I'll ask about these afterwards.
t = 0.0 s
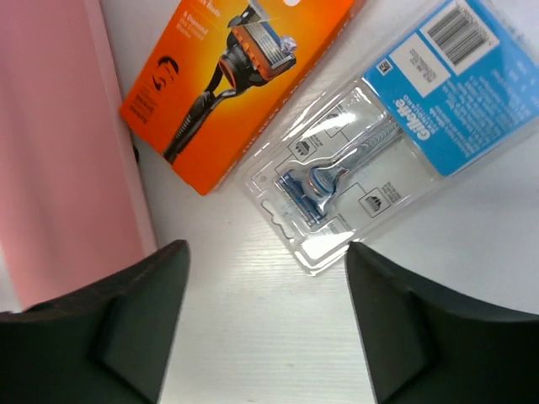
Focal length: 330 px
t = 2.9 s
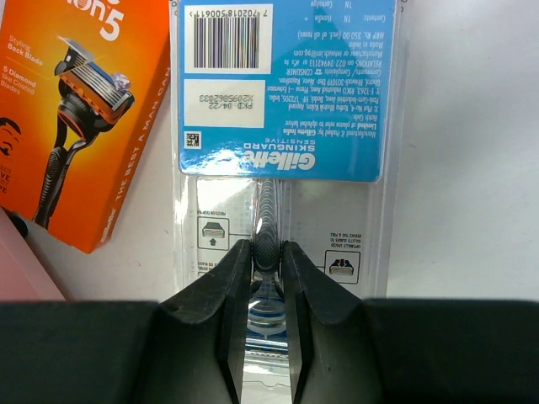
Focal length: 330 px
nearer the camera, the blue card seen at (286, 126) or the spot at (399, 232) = the blue card seen at (286, 126)
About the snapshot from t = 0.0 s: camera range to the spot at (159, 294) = 112 mm
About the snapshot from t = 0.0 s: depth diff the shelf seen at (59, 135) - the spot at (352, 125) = 55 mm
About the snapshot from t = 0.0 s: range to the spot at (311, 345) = 264 mm
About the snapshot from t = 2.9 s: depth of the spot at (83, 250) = 232 mm
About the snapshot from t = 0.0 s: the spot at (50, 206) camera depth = 298 mm
